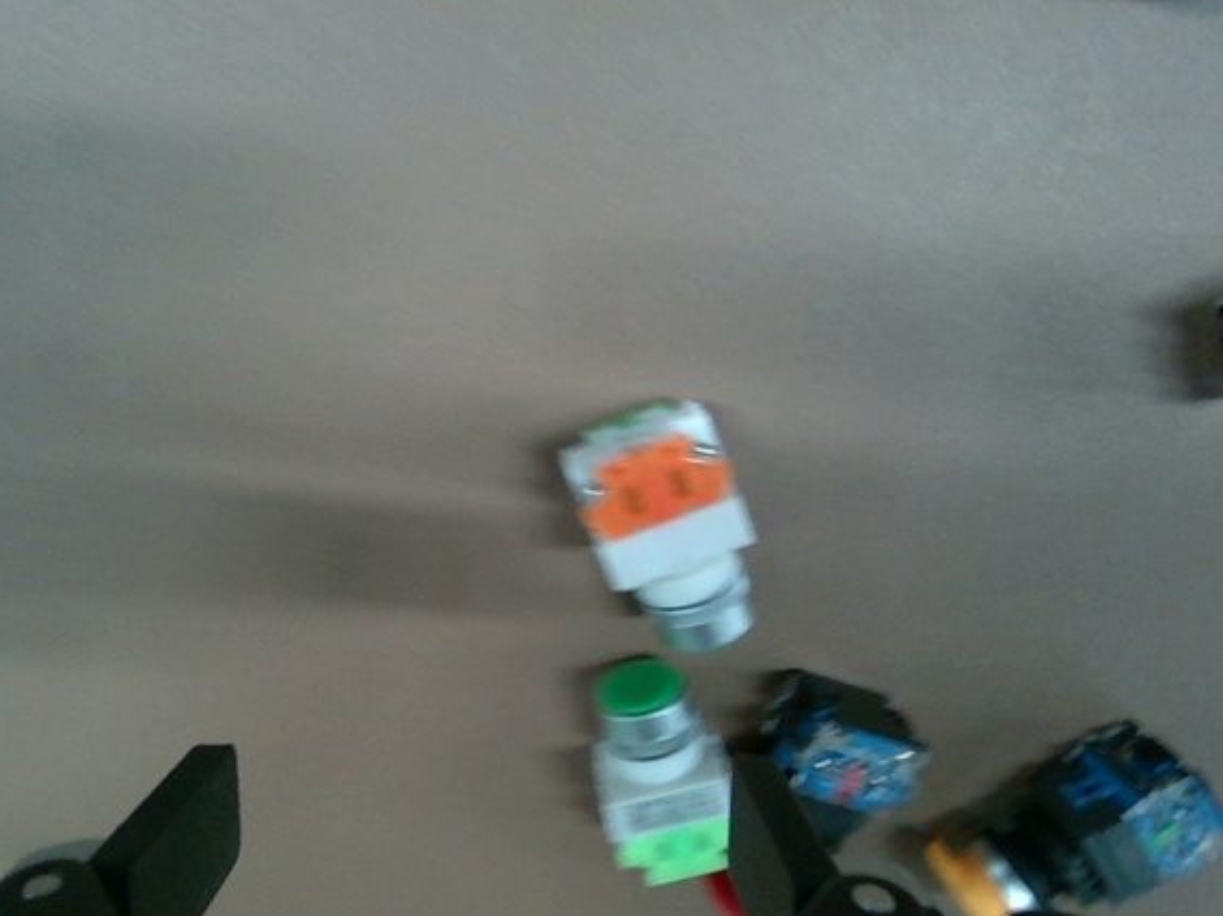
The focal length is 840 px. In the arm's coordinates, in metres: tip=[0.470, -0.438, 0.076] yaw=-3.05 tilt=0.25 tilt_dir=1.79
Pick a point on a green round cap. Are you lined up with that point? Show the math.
Green round cap: at (640, 688)
Going straight down, the gripper lands at: (492, 608)
Gap right in the image ≈ 0.041 m
Gap up in the image ≈ -0.021 m
Image right, in the arm's axes = (cos(yaw), sin(yaw)) = (cos(-3.05), sin(-3.05)) = (-0.996, -0.091)
Image up, in the arm's axes = (-sin(yaw), cos(yaw)) = (0.091, -0.996)
Move = gap right * image right + gap up * image up = 0.041 * (-0.996, -0.091) + (-0.021) * (0.091, -0.996) = (-0.043, 0.017) m
Goal = tip + move = (0.470, -0.438) + (-0.043, 0.017) = (0.427, -0.421) m
Distance to move = sqrt((-0.043)^2 + 0.017^2) = 0.046 m
Lined up (within 0.02 m)? 0.046 >= 0.02, so no
